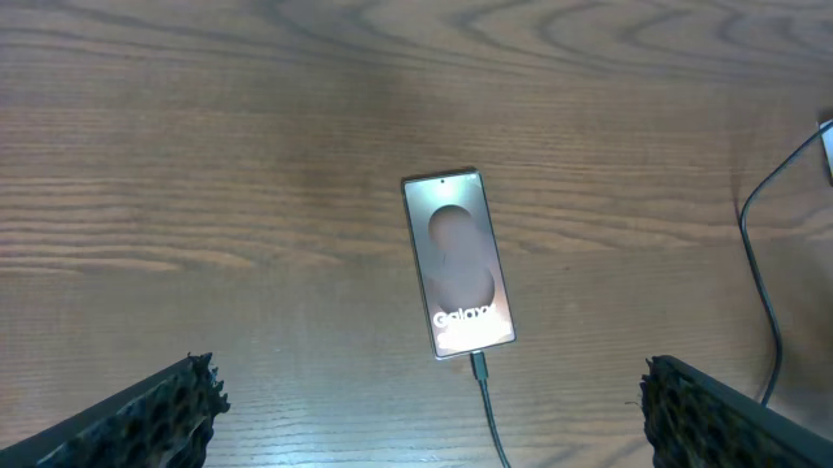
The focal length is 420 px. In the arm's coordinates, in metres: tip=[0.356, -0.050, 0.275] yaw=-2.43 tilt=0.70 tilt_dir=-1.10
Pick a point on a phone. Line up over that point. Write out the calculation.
Phone: at (447, 207)
Going straight down, the gripper lands at: (353, 342)
Gap right in the image ≈ 0.080 m
Gap up in the image ≈ 0.121 m
Image right, in the arm's axes = (cos(yaw), sin(yaw)) = (cos(-2.43), sin(-2.43)) = (-0.757, -0.653)
Image up, in the arm's axes = (-sin(yaw), cos(yaw)) = (0.653, -0.757)
Move = gap right × image right + gap up × image up = 0.080 × (-0.757, -0.653) + 0.121 × (0.653, -0.757) = (0.018, -0.144) m
New position = tip + move = (0.356, -0.050) + (0.018, -0.144) = (0.374, -0.194) m
Length of the move = √(0.018² + (-0.144)²) = 0.145 m
Lined up to begin with (within 0.02 m)? 0.145 ≥ 0.02, so no
